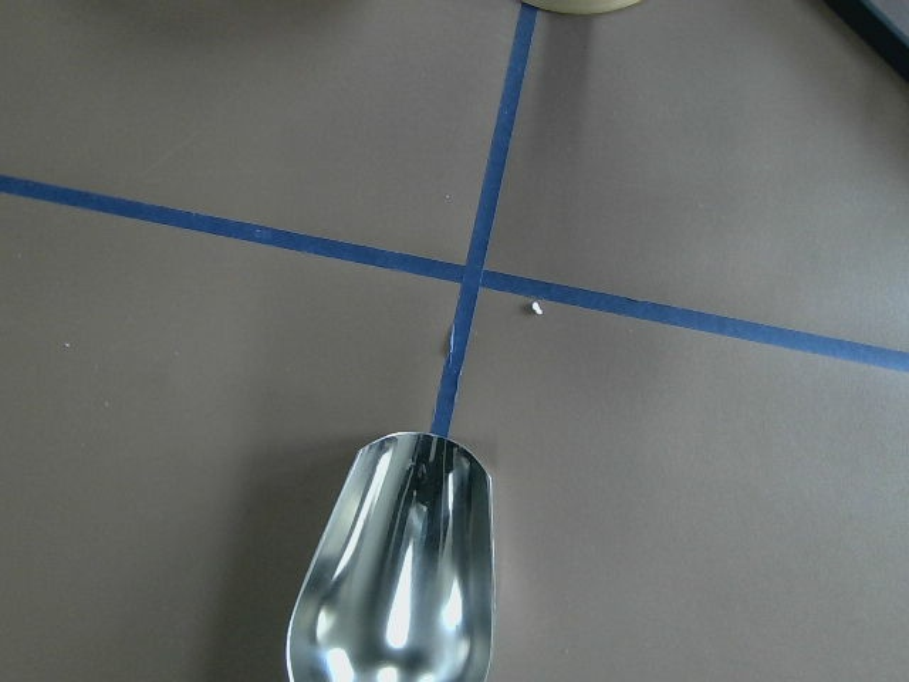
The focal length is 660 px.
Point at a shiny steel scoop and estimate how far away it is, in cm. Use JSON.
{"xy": [392, 607], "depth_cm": 32.7}
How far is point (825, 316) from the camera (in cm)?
35.4
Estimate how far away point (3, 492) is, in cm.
36.4
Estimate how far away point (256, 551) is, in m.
0.36
